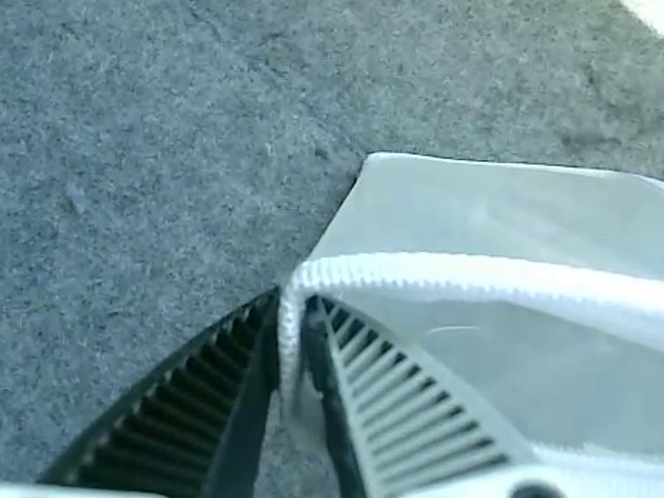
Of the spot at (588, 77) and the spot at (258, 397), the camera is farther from the spot at (588, 77).
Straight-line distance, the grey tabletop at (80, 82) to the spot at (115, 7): 4.3 centimeters.
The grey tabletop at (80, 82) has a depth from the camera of 30.7 centimeters.
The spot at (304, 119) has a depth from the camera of 31.4 centimeters.
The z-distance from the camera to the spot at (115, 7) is 31.7 centimeters.
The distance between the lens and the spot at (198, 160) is 30.5 centimeters.
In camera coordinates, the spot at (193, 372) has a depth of 11.0 centimeters.
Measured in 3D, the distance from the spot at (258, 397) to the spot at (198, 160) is 20.7 centimeters.
